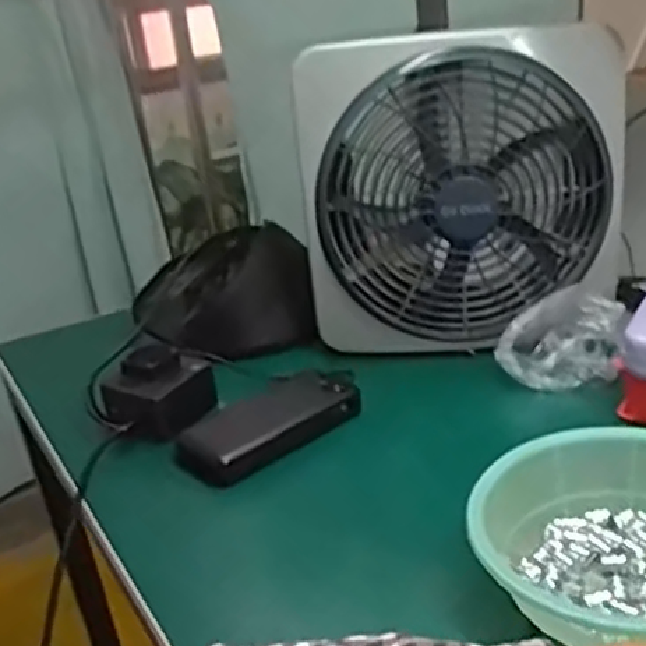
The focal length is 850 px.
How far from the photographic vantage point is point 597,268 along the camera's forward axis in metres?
0.817

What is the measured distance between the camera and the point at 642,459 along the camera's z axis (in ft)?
1.912

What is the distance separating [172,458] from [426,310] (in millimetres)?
293

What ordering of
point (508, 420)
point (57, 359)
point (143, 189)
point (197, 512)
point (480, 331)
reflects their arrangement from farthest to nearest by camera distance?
1. point (143, 189)
2. point (57, 359)
3. point (480, 331)
4. point (508, 420)
5. point (197, 512)

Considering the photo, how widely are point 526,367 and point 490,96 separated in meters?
0.247

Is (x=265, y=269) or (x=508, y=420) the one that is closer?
(x=508, y=420)

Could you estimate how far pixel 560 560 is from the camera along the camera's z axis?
54.4 cm

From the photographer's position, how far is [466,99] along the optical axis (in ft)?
2.545

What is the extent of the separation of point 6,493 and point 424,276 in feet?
4.724

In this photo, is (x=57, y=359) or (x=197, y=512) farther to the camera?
(x=57, y=359)

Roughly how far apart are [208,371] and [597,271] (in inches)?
15.26

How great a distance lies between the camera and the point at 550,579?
533 millimetres

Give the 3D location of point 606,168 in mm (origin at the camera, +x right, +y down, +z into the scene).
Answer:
(263, -144, 783)

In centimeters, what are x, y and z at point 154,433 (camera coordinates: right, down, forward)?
(-14.8, 9.7, 75.2)

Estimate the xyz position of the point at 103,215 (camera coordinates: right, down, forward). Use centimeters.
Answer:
(-46.1, -22.5, 183.5)

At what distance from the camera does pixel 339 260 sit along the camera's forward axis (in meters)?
0.829

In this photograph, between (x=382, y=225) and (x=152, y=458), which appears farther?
(x=382, y=225)

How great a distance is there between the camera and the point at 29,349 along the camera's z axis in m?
1.041

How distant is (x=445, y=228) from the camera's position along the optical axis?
78.1 centimetres

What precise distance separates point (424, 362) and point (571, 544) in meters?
0.338

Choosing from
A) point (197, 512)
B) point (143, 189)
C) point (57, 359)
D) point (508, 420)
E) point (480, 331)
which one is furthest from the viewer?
point (143, 189)

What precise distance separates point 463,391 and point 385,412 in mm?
79

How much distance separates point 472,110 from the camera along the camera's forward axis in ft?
2.561
